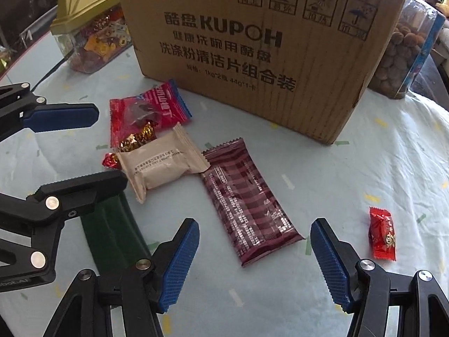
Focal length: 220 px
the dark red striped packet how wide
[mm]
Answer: 41 millimeters
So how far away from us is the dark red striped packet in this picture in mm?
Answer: 142 millimeters
